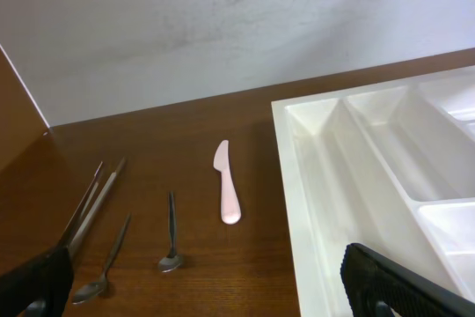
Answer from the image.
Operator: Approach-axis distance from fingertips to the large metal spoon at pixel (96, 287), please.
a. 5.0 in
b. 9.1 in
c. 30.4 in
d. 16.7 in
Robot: a.
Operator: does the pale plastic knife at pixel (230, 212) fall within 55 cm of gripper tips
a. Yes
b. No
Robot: a.
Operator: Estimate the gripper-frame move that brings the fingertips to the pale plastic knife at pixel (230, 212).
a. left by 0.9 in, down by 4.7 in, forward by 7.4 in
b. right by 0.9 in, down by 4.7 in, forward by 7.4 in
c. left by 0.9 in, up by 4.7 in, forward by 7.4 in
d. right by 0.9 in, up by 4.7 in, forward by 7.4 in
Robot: b.
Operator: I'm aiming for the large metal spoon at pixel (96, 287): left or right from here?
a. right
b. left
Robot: b.
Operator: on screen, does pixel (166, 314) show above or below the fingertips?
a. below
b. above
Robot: a.
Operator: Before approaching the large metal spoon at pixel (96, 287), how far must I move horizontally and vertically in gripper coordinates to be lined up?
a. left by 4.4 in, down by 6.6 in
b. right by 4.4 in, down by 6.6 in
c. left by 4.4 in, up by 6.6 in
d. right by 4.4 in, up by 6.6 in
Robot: a.
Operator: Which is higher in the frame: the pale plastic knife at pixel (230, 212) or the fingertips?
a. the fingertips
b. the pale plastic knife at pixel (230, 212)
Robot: b.
